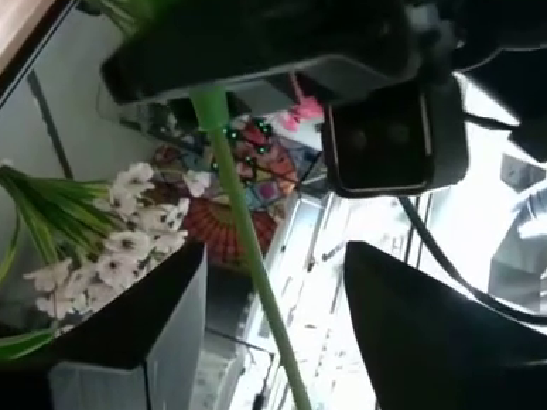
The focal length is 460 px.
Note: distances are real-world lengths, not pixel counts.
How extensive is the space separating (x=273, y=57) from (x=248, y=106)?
0.04 metres

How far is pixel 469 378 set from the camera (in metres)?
0.06

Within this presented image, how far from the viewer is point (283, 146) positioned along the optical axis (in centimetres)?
469.7

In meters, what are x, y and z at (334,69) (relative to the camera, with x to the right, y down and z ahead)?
(0.018, -0.040, 0.136)

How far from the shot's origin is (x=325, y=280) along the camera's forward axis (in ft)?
17.39

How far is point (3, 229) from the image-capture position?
252.7 centimetres

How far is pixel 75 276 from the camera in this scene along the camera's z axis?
39.1 cm

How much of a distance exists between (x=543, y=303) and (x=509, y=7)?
2856 millimetres

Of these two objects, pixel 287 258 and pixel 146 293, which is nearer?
pixel 146 293

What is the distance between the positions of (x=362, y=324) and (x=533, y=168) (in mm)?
3182

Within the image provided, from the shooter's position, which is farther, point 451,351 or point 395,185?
point 395,185

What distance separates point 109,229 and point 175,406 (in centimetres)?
34.5

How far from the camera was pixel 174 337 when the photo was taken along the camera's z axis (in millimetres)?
73

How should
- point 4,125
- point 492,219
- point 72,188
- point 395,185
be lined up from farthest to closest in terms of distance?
point 492,219 → point 4,125 → point 72,188 → point 395,185

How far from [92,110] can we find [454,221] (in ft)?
8.32

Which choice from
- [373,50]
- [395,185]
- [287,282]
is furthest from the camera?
[287,282]

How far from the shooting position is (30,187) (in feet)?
1.35

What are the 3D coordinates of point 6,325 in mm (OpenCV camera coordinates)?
(-1546, 700, 2578)

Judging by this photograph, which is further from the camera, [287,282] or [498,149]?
[287,282]

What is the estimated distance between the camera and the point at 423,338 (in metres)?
0.07

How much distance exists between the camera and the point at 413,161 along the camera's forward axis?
176 mm

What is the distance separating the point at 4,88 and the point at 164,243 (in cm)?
33.8

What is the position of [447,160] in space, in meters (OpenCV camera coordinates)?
(0.064, -0.017, 0.173)
